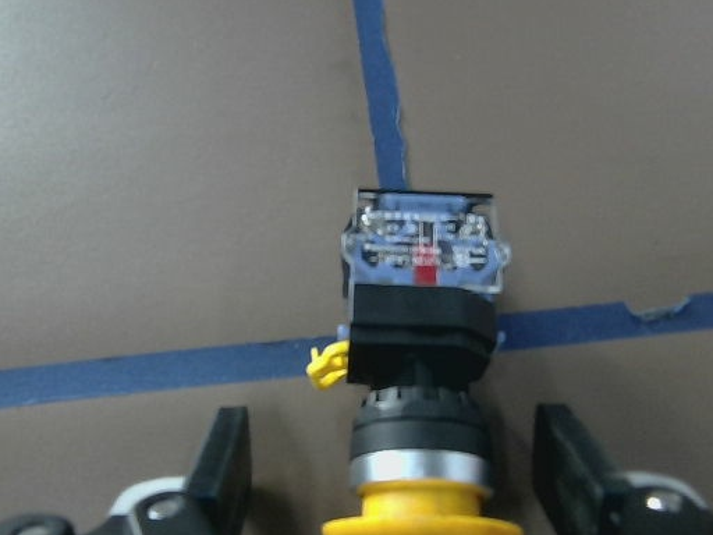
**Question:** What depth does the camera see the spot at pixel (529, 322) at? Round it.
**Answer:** Roughly 0.17 m.

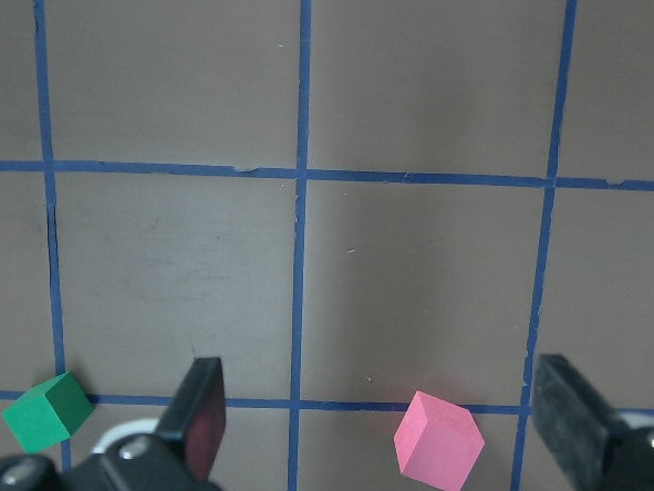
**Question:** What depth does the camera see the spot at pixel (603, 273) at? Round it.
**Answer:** Roughly 0.51 m.

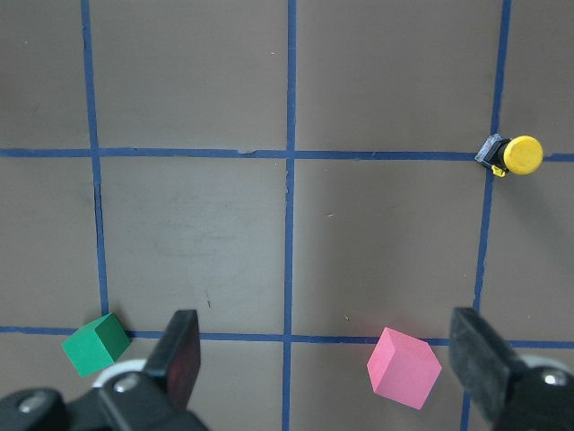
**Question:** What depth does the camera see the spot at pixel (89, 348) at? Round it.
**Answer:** Roughly 0.51 m.

